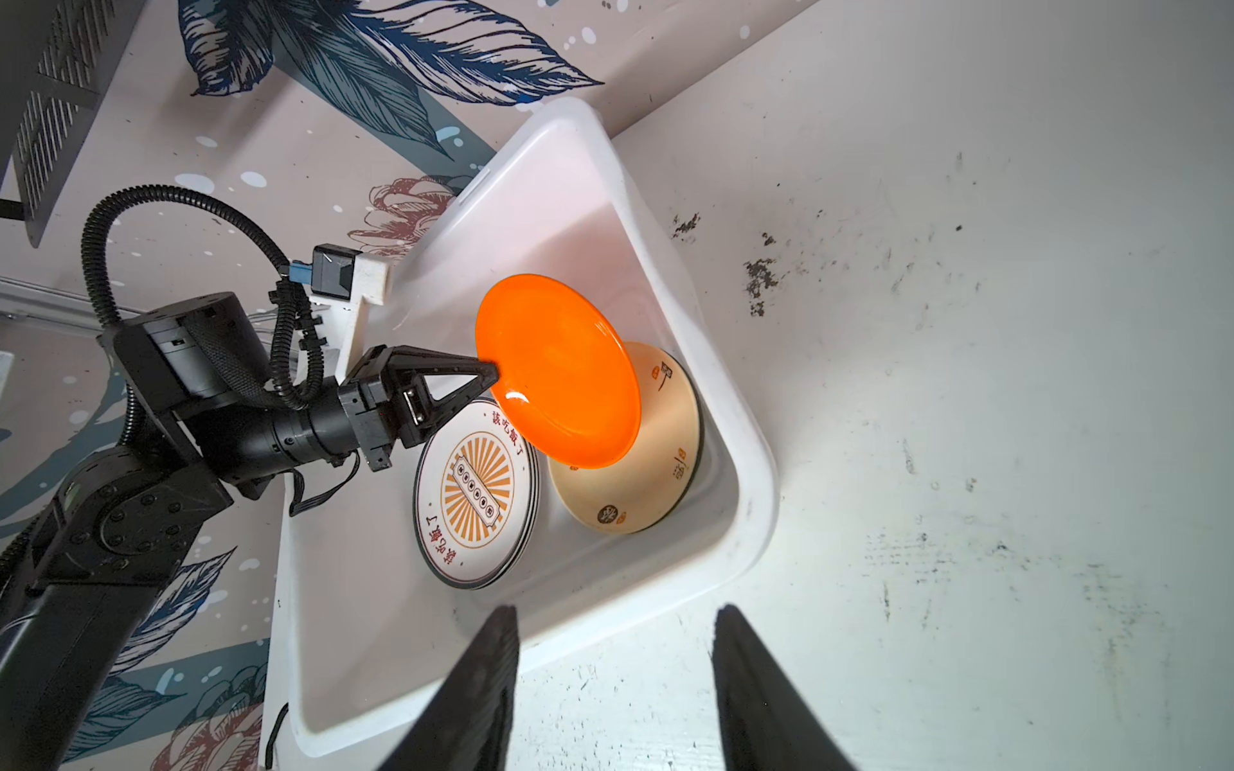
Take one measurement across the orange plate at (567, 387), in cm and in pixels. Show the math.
Actual span ≈ 14.9 cm
Edges: (507, 278), (611, 464)
Span in pixels = √((611 − 507)² + (464 − 278)²) = 213 px
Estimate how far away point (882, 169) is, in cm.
32.1
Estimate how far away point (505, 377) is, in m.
0.364
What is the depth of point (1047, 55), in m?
0.280
